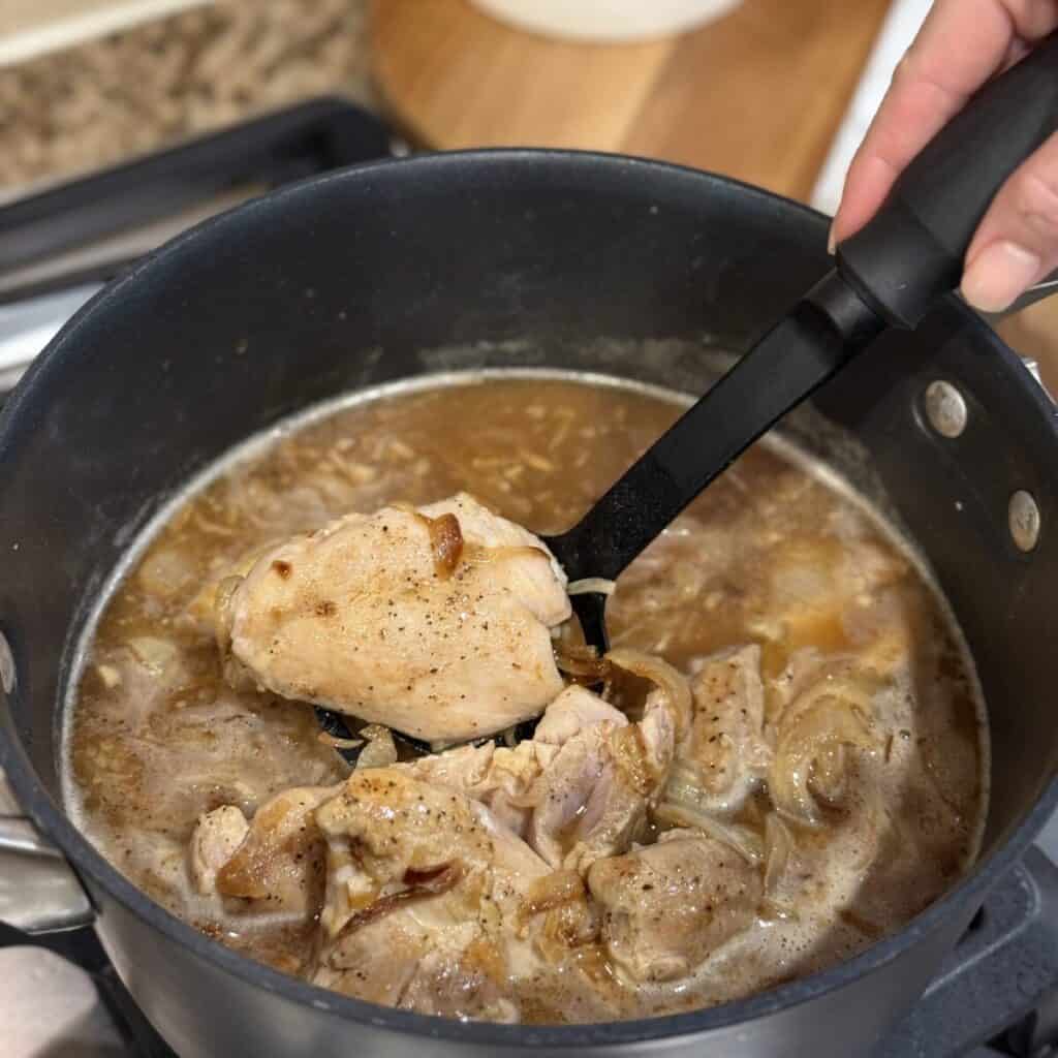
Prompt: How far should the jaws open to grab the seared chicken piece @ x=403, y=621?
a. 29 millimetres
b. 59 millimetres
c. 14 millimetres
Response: b.

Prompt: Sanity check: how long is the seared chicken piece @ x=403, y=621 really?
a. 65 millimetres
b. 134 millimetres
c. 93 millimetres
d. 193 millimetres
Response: c.

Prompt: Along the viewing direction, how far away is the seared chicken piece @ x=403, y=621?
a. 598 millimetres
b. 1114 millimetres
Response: a.

